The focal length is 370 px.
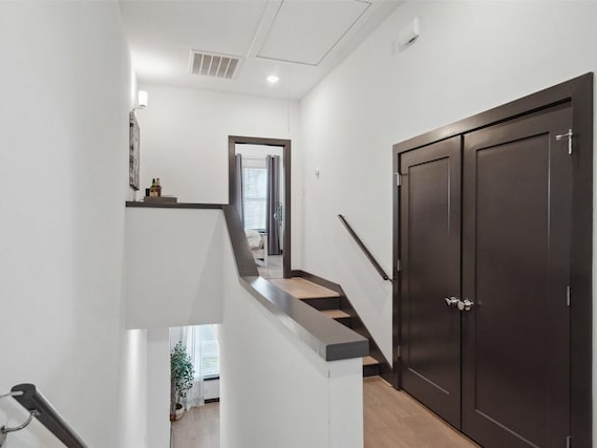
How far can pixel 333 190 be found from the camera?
4.38 metres

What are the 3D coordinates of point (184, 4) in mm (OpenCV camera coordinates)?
(-940, -1803, 3056)

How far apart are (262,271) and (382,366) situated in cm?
350

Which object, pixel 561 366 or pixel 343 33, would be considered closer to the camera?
pixel 561 366

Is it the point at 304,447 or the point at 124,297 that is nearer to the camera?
the point at 304,447

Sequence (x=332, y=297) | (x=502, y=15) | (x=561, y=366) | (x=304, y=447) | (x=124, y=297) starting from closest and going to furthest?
1. (x=304, y=447)
2. (x=561, y=366)
3. (x=502, y=15)
4. (x=124, y=297)
5. (x=332, y=297)

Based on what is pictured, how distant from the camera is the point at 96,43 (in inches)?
84.3

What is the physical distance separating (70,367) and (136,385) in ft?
8.27

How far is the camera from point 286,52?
3.91 metres

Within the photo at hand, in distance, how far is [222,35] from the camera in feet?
11.6

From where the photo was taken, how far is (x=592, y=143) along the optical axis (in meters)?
1.64

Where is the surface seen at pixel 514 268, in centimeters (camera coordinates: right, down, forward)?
(119, 24, 205)

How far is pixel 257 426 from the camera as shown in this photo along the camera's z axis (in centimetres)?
214

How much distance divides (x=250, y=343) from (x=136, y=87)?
3.78 metres

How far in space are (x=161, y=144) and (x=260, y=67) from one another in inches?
65.7

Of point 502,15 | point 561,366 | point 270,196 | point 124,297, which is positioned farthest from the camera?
point 270,196

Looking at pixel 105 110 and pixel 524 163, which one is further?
pixel 105 110

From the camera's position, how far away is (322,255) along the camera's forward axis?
465 cm

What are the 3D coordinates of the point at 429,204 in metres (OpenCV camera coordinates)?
(0.97, -0.15, 2.74)

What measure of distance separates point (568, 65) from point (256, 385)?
7.53ft

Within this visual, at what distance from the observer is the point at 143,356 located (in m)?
4.48

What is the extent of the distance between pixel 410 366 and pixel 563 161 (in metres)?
1.83

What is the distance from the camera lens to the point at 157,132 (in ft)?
15.9
